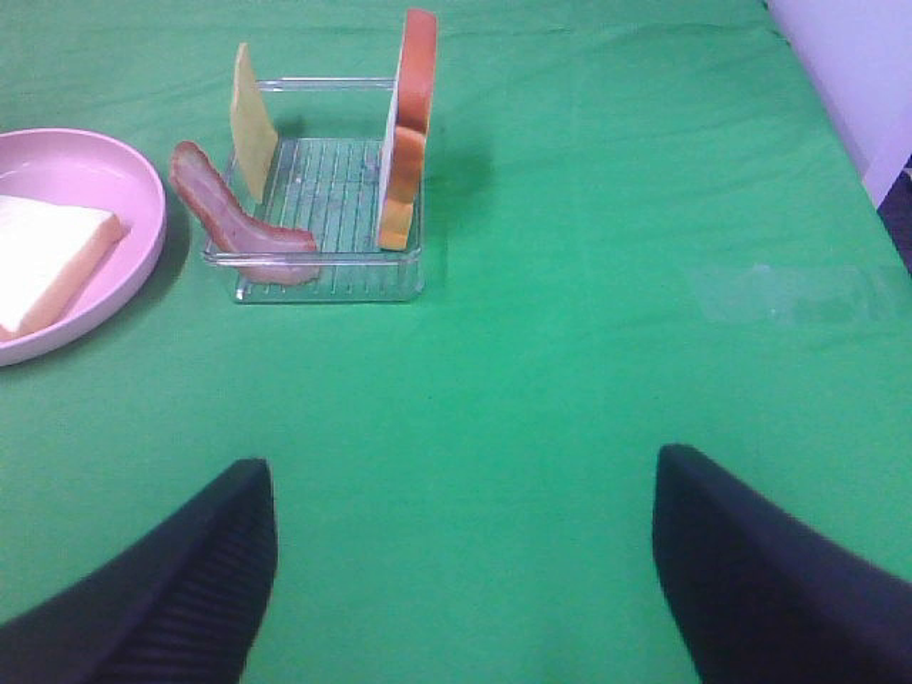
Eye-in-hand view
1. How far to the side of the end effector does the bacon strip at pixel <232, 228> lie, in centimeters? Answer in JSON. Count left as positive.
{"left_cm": 13.2}
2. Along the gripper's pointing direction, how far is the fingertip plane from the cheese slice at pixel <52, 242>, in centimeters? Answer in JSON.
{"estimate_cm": 34.9}
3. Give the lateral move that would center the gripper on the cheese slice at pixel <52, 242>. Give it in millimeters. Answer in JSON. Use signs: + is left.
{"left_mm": 250}
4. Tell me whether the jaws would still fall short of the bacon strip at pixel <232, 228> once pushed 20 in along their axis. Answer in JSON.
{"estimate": false}
